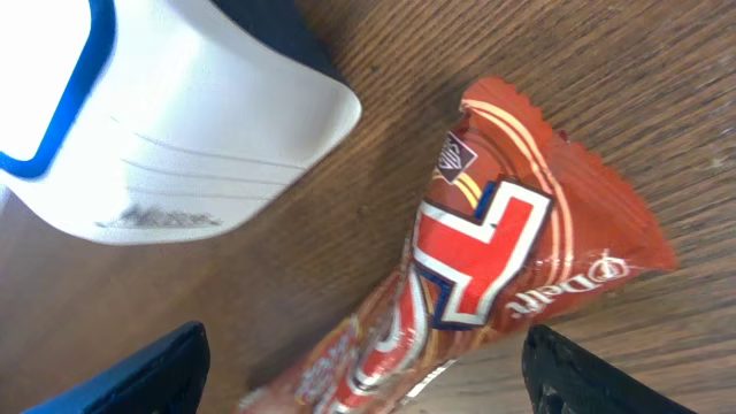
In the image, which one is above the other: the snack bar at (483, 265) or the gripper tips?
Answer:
The snack bar at (483, 265).
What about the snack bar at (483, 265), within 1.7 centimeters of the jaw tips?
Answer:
No.
